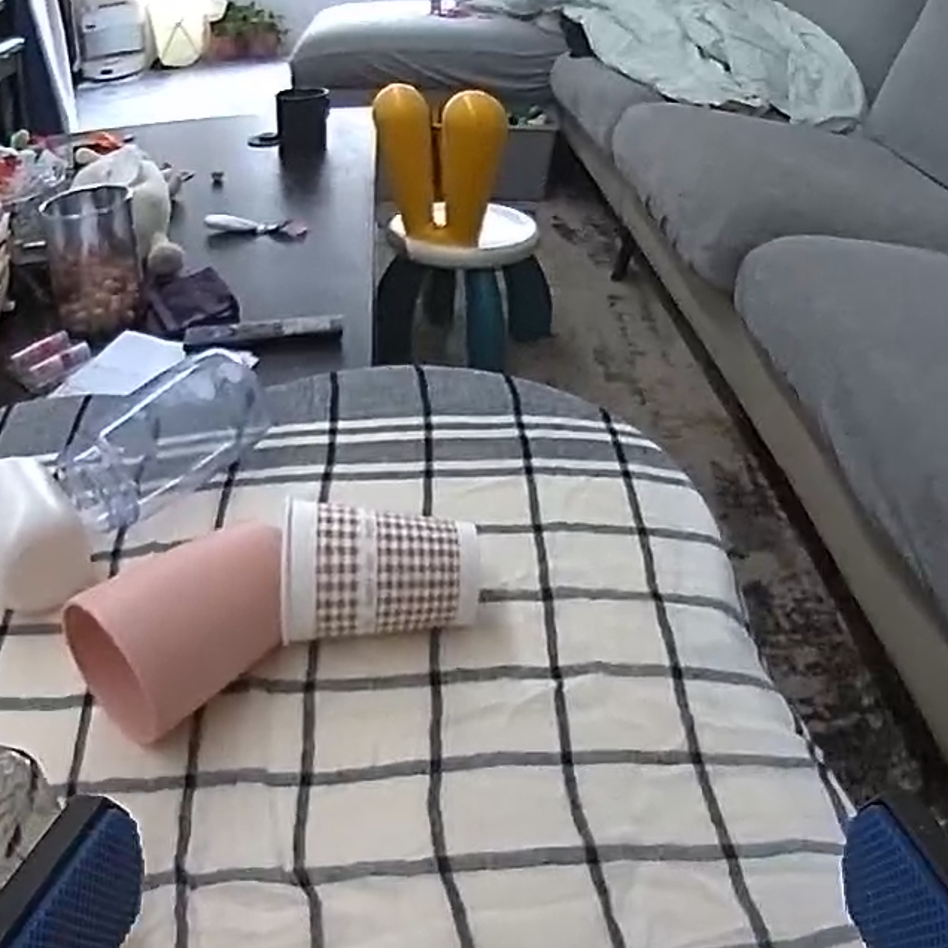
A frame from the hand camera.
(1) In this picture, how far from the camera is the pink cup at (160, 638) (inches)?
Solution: Looks like 14.3 in.
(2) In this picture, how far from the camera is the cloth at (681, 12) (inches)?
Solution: Looks like 76.9 in.
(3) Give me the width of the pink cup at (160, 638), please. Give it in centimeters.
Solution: My estimate is 6.5 cm.
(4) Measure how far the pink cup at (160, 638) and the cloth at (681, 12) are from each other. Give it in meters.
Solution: About 2.175 m, straight-line.
